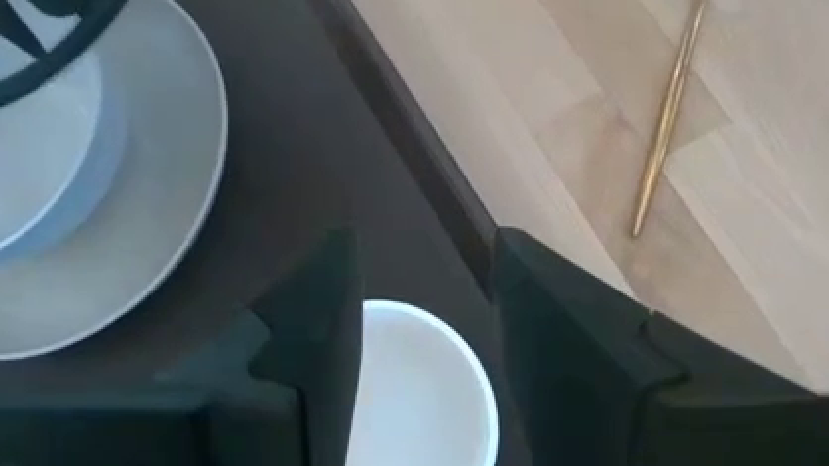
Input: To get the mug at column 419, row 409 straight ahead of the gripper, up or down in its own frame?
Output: down
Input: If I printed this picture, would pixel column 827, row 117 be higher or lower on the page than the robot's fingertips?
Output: higher
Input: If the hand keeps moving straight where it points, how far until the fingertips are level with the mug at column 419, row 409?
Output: 4.0 inches
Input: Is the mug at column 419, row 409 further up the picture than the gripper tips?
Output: no
